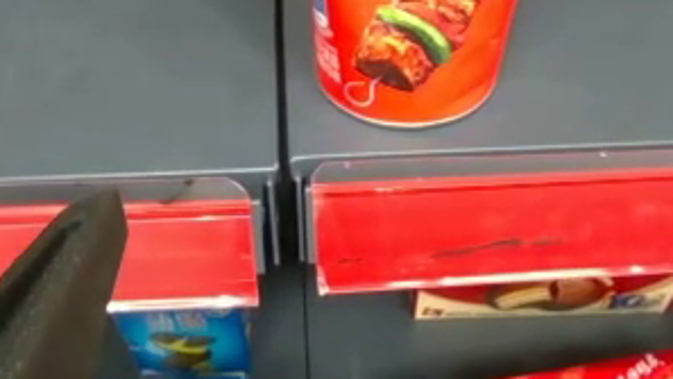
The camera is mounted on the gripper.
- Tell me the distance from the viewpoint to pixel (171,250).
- 237 mm
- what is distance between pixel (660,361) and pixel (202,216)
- 355 mm
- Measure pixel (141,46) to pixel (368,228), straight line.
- 110 mm
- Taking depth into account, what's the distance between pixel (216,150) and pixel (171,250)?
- 35 mm
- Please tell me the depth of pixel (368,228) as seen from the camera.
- 236 mm
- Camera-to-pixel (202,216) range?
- 234 mm
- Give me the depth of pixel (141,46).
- 275 mm
